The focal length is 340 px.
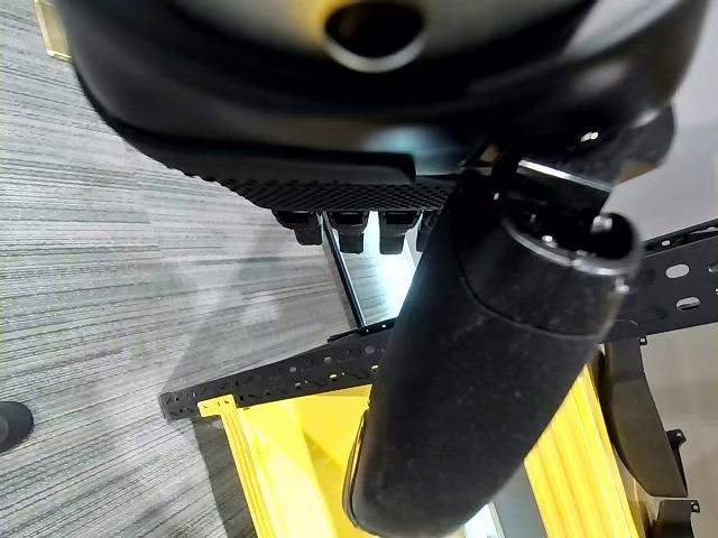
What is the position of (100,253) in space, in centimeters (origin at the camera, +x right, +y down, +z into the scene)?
(-45.4, -4.9, 56.0)

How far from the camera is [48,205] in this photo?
52.6cm

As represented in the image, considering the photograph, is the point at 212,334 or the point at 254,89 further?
the point at 212,334

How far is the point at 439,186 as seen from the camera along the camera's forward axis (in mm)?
73

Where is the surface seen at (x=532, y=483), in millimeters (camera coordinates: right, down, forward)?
(121, 153, 255)

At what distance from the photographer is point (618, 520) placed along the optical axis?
234mm

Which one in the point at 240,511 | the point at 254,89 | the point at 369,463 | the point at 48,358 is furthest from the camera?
the point at 240,511

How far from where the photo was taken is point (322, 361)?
361 millimetres

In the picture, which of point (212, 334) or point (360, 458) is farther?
point (212, 334)

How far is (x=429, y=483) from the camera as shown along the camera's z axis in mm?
72

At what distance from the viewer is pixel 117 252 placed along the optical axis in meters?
0.58

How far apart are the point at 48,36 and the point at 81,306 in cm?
50.5

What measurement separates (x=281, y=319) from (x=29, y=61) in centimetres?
63.9

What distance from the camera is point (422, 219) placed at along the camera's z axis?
14.6 centimetres

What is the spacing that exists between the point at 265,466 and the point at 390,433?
0.47 metres

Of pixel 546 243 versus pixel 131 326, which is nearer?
pixel 546 243

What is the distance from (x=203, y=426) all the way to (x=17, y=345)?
11.53 inches

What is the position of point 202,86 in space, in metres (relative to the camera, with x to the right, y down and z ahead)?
(-0.023, -0.026, 0.045)

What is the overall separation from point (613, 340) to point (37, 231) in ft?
2.42

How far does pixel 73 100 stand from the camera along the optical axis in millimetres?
591

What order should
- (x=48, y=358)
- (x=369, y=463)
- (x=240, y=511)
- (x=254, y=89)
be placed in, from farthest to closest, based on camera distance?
(x=240, y=511), (x=48, y=358), (x=369, y=463), (x=254, y=89)

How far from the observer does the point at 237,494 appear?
61.5 centimetres

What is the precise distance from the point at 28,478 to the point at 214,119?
0.64 meters
